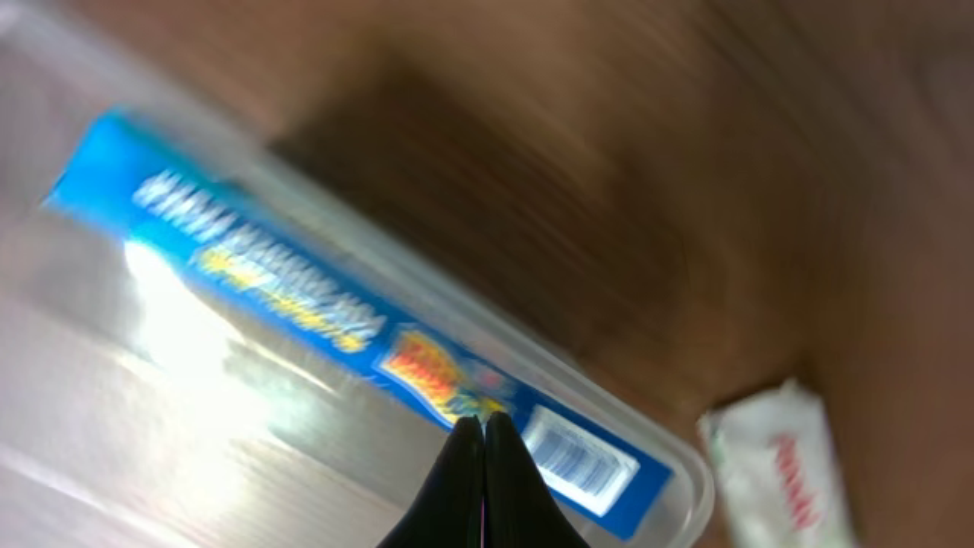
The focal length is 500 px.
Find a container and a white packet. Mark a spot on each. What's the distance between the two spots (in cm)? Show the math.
Container: at (149, 379), depth ≈ 22.2 cm
White packet: at (766, 434), depth ≈ 23.2 cm
Offset in the image plane ≈ 28.6 cm
Depth offset = 23.2 − 22.2 = 1.0 cm
Total distance = √(offset in the image plane² + depth offset²) = √(28.6² + 1.0²) = 28.6 cm
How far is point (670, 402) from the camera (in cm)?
25.2
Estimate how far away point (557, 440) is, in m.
0.129
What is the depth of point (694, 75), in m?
0.224
